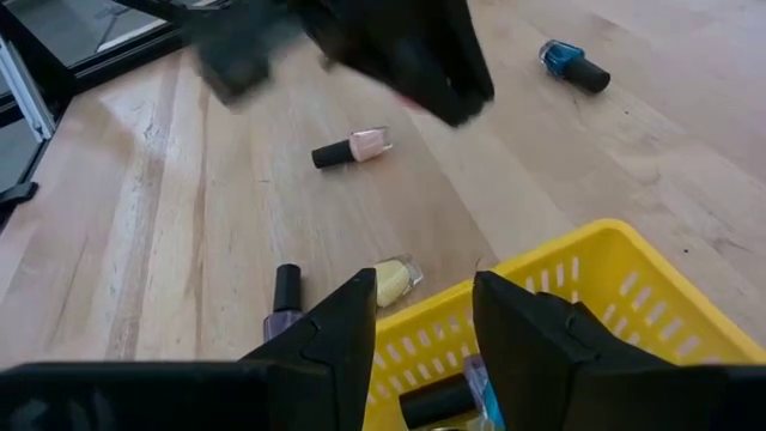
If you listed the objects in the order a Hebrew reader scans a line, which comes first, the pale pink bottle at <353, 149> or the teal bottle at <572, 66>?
the teal bottle
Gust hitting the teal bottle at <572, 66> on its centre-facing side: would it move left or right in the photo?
right
